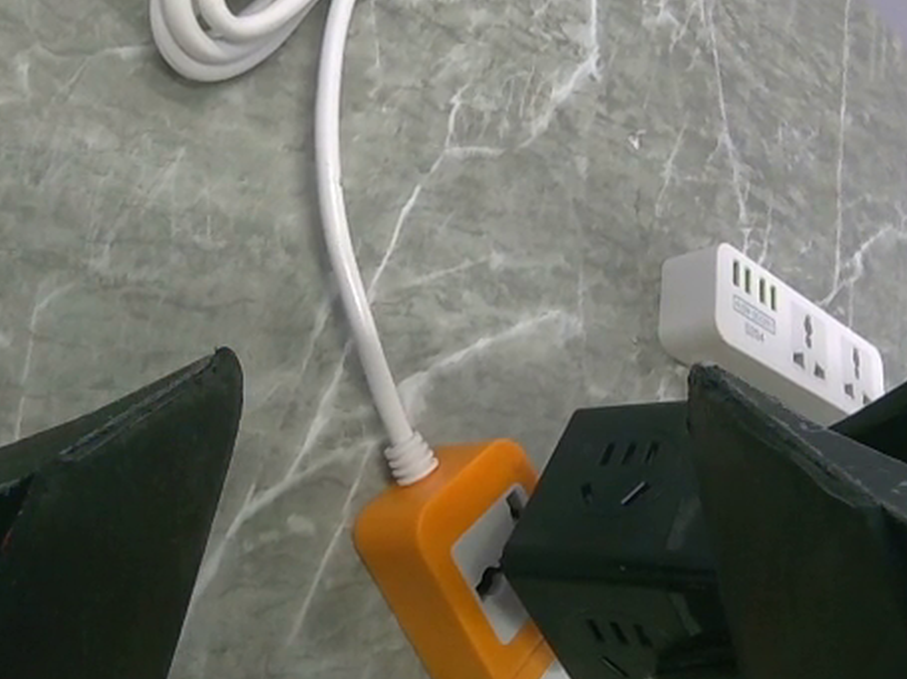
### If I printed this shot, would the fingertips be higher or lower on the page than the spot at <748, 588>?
Higher.

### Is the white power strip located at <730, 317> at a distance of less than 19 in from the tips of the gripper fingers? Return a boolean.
True

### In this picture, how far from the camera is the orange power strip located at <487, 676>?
8.5 in.

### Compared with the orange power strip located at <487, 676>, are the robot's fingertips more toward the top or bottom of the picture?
Top.

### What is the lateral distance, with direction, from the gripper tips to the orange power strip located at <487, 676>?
Right 0.2 in.

